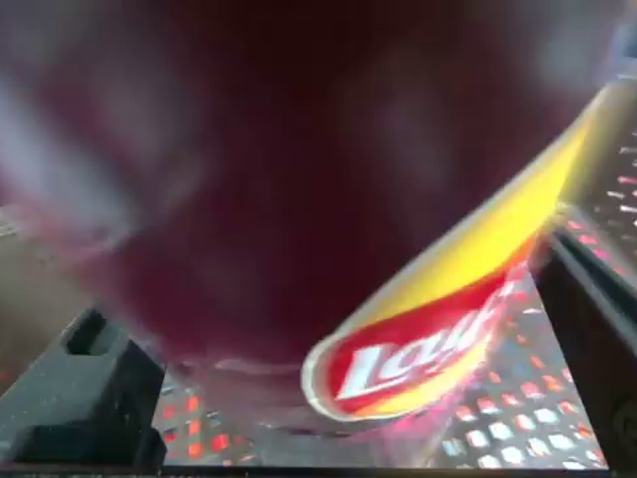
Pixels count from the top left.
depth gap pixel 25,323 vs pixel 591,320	0.116m
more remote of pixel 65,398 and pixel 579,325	Pixel 579,325
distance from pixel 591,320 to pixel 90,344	0.103m
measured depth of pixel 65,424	0.066m
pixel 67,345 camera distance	0.080m
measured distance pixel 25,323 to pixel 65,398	0.167m
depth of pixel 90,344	0.084m
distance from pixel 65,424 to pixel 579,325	0.101m
